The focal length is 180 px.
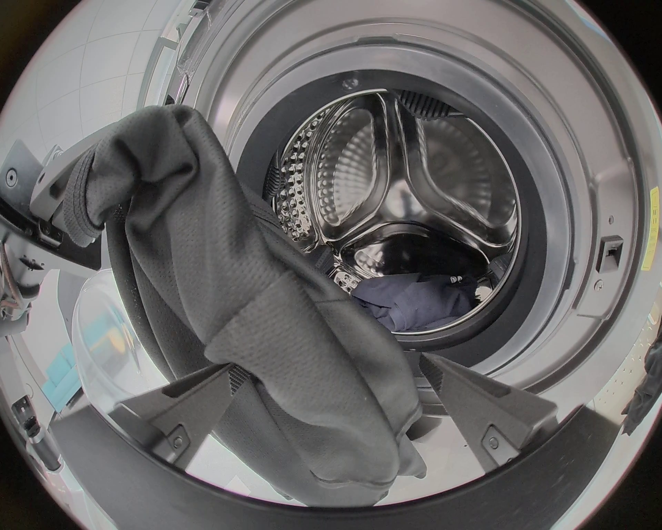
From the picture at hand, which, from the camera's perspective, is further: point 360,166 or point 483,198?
point 360,166

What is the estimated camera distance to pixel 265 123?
4.29 inches

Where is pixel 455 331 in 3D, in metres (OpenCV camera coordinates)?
(0.146, 0.079, 0.178)

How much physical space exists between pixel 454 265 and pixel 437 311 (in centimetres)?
18.3

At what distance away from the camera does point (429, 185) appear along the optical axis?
29.8 cm

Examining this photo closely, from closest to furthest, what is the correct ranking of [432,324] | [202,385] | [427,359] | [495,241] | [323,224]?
[202,385] → [427,359] → [432,324] → [495,241] → [323,224]

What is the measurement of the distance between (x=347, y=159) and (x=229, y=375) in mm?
441

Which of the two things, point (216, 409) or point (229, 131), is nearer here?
point (216, 409)

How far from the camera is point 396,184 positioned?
328 millimetres

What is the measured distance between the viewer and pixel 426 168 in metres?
0.287

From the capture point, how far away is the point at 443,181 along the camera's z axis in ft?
0.939

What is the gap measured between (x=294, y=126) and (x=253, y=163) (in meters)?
0.053

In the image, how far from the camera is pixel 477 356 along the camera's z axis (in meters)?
0.122

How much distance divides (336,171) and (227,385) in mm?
451

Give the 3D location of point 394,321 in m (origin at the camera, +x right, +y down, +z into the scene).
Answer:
(0.089, 0.080, 0.239)

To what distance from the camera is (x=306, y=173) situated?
0.425 m

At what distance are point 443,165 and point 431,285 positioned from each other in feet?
0.741

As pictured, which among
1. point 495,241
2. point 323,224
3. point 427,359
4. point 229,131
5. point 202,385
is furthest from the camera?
point 323,224

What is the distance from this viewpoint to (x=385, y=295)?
32.8 cm

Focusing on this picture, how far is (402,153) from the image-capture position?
0.296 meters

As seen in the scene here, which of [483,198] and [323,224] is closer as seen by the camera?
[483,198]

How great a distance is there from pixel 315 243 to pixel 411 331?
1.162 ft

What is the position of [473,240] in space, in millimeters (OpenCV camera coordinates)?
(297, -51, 312)
